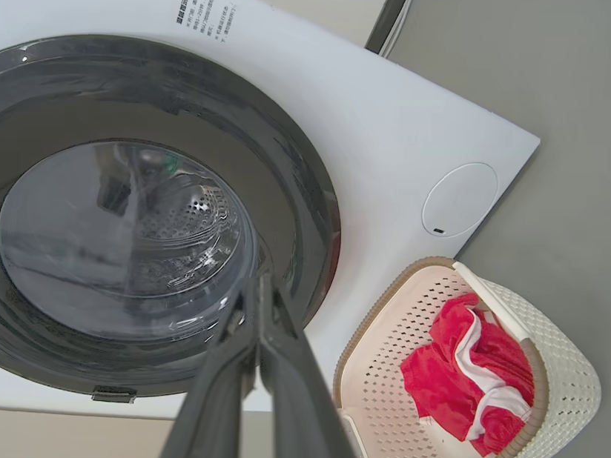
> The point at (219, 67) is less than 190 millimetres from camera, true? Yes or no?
No
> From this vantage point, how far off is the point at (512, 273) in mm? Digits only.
556
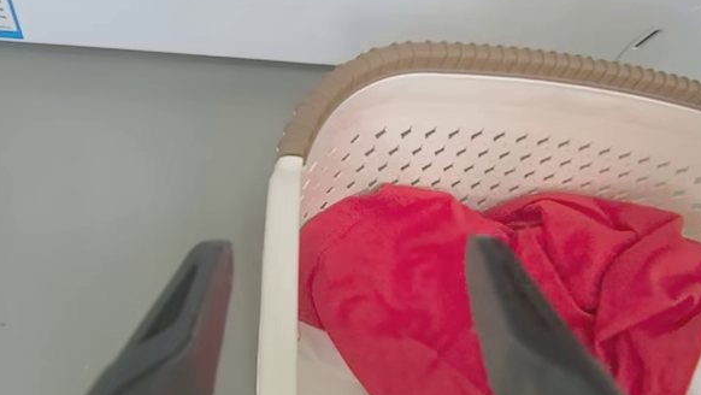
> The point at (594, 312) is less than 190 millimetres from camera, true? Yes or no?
No
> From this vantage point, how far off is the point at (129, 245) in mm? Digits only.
350
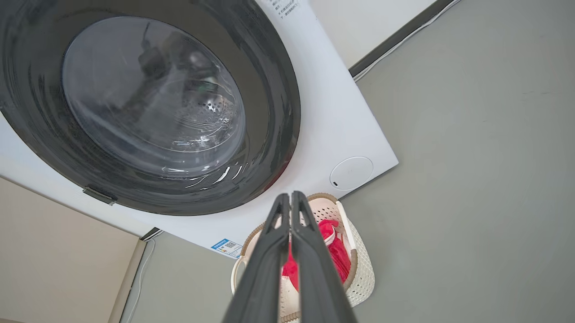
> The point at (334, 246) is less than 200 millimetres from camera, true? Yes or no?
No
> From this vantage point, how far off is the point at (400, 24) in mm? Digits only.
944
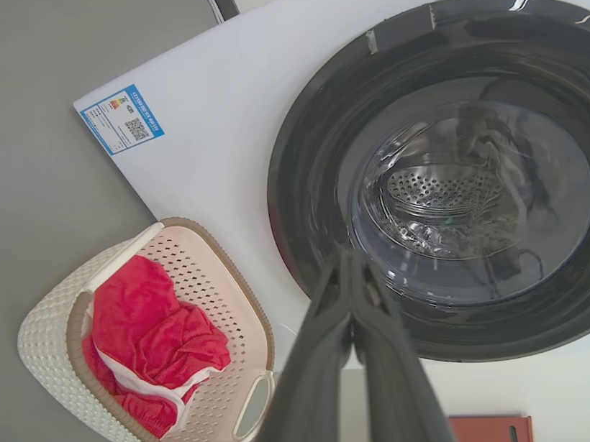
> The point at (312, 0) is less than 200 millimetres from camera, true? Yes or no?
No
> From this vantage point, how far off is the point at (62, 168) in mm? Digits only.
548
